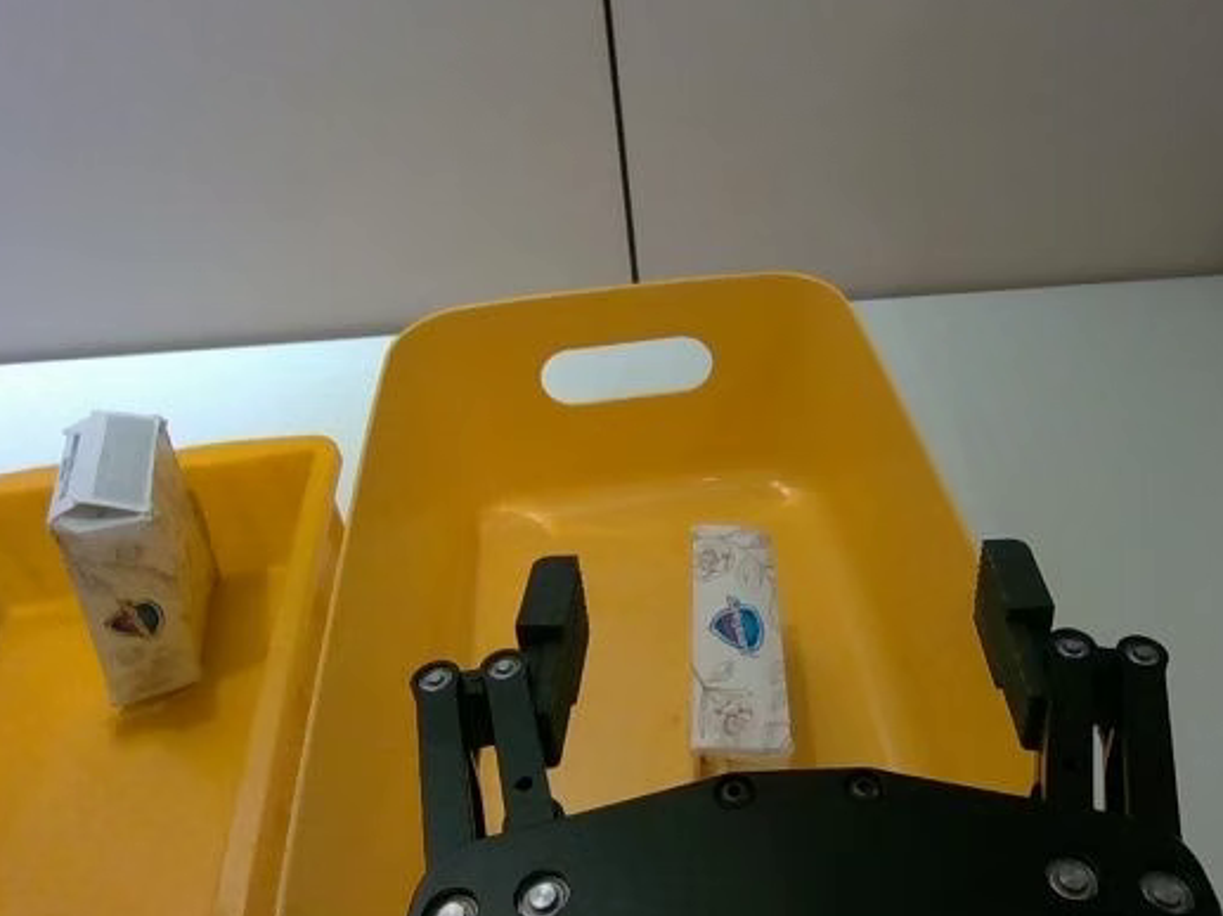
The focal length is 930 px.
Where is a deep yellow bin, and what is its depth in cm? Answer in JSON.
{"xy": [138, 820], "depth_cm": 34.9}
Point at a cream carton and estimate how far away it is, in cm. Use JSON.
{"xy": [121, 517], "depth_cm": 33.5}
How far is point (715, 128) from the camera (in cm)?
55.1
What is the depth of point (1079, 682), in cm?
15.0
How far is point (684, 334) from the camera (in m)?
0.44
